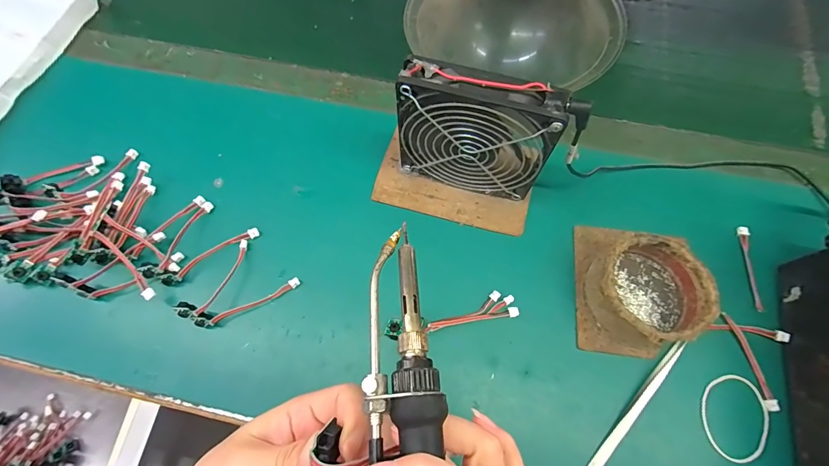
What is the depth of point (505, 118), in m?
0.294
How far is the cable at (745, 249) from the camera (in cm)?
33.4
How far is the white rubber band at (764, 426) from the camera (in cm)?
29.2
